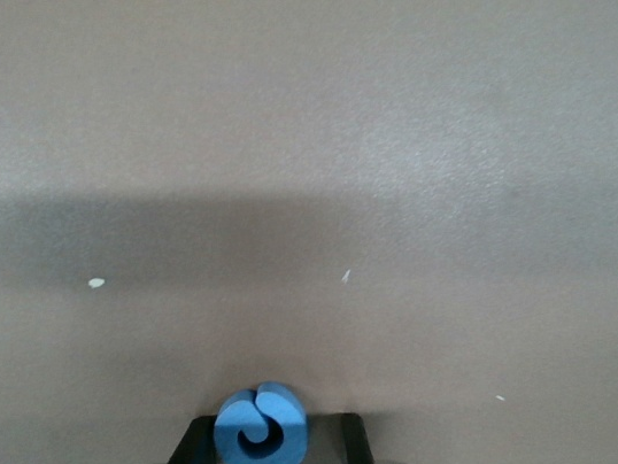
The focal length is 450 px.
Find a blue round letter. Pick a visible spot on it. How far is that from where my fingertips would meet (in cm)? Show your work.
Where the fingertips would meet: pixel (277, 439), depth ≈ 16.4 cm
Blue round letter: pixel (261, 431), depth ≈ 14.4 cm
Ahead = object depth - fingertip depth = 14.4 - 16.4 = -2.0 cm
Right of the fingertips ≈ -0.4 cm
Down from the fingertips ≈ -1.0 cm
Straight-line distance = sqrt(ahead^2 + right^2 + down^2) = sqrt((-2.0)^2 + (-0.4)^2 + (-1.0)^2) = 2.3 cm
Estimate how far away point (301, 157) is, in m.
0.140
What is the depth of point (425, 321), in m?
0.149
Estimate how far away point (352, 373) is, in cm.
15.1
